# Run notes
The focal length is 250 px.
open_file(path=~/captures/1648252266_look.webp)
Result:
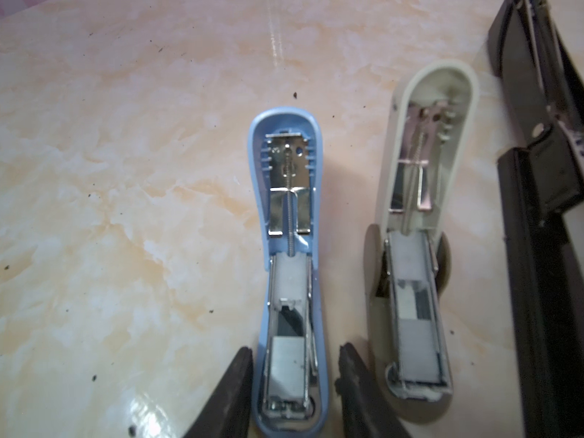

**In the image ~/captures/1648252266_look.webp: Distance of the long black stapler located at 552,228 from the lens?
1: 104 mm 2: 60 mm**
1

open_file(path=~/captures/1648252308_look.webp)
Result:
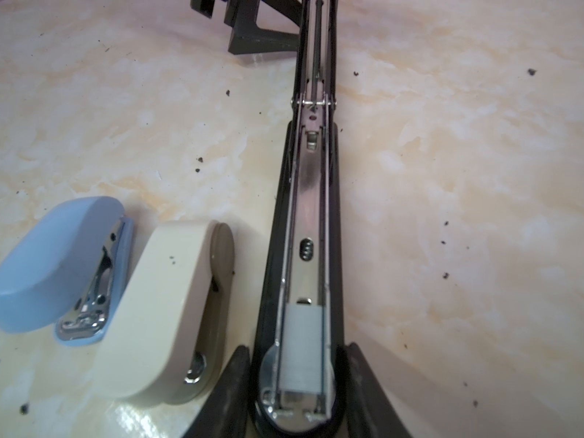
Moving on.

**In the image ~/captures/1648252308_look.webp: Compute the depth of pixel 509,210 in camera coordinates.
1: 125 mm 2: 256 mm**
1

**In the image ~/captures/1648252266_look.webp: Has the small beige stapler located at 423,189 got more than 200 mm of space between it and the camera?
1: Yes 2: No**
2

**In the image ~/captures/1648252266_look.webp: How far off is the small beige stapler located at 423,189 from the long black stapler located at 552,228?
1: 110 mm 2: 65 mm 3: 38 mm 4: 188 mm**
2

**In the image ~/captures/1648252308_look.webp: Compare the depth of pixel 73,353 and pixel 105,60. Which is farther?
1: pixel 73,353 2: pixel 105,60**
2

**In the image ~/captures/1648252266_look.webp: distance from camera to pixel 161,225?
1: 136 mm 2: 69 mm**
1

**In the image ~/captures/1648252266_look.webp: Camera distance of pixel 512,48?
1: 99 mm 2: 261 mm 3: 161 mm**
3

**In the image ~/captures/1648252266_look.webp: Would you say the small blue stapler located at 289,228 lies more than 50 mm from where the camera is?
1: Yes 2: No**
1

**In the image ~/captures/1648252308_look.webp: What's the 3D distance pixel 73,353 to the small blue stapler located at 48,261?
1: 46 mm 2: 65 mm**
1

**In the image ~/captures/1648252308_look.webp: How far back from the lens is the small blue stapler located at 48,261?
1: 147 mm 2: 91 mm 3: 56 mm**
2

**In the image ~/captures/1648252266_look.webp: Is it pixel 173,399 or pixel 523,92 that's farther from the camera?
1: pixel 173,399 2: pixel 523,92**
2

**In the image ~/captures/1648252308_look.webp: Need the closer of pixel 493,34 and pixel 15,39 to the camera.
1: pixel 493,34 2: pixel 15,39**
1

